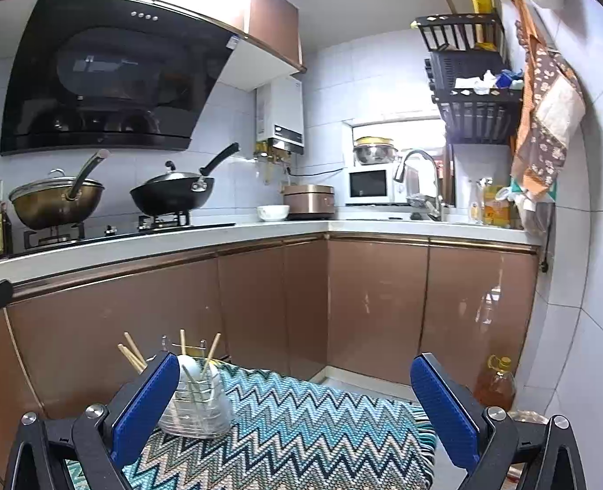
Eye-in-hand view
Question: Would you say the cloth located at (289, 442) is behind the spot at (396, 376), depth-wise, from the camera's view? Yes or no?
Answer: No.

Question: From the holder located at (197, 412), how far is the cloth located at (289, 442)? No need to be exact.
Answer: 16 centimeters.

Question: What distance is the oil bottle located at (495, 385) from the camera at? No need to be exact.
Answer: 71 centimeters.

Question: distance from camera to the holder located at (197, 412)? No need to be exact.
Answer: 35 centimeters.

Question: What's the depth to the spot at (339, 117)? No need to be exact.
Answer: 171 centimeters.

